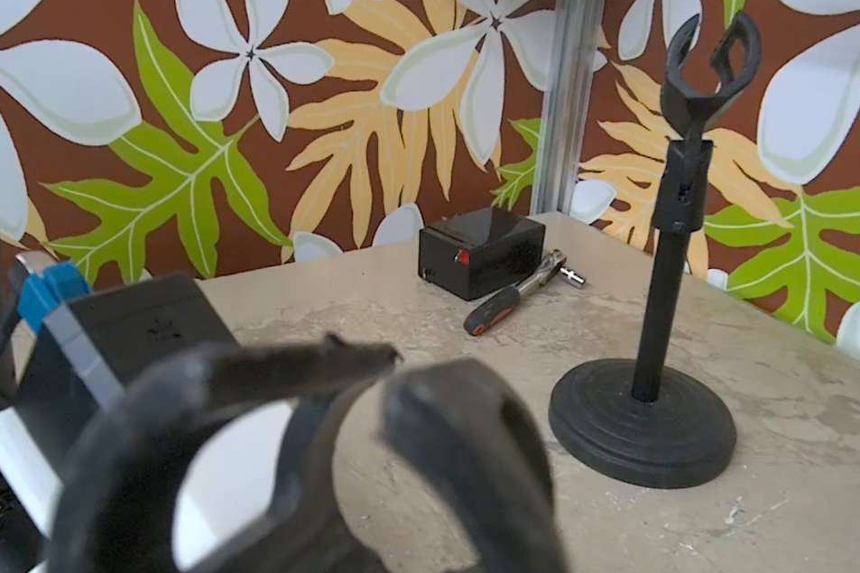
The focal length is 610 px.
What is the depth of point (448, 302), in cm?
54.8
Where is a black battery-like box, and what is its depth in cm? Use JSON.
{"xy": [482, 251], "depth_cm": 53.5}
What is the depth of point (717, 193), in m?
0.592
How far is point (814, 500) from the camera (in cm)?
34.6
